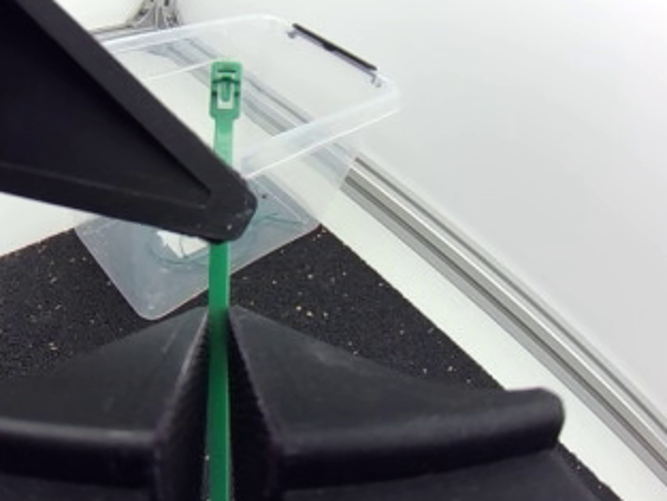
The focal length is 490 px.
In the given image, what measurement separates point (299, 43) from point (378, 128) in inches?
6.54

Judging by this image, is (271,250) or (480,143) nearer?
(271,250)

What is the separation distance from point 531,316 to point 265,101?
0.388 m

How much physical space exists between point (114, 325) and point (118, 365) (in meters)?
0.353

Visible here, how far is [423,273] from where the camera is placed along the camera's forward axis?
555mm

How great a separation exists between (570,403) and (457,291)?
0.633 ft

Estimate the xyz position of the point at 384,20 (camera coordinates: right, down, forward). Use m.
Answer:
(0.070, -0.263, 0.520)

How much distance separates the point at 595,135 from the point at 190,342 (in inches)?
18.49

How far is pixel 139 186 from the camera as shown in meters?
0.095

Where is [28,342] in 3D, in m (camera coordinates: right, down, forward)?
(-0.240, 0.082, 0.332)

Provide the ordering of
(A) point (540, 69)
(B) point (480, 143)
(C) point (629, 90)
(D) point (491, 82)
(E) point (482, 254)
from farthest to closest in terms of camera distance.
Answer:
(E) point (482, 254) → (B) point (480, 143) → (D) point (491, 82) → (A) point (540, 69) → (C) point (629, 90)

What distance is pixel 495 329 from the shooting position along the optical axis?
0.529 m

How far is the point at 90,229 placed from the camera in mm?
398

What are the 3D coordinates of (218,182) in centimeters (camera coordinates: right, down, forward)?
(-2.4, -1.5, 10.1)

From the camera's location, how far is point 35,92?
8.1 centimetres

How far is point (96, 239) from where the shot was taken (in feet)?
1.276

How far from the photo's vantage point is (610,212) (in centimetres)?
44.6

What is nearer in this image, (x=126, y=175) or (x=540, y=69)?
(x=126, y=175)

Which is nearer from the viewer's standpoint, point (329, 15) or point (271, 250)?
point (271, 250)

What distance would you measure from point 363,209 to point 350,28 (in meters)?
0.225

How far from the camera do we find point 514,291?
0.528m

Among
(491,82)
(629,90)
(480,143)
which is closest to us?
(629,90)

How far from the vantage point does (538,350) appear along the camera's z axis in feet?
1.687
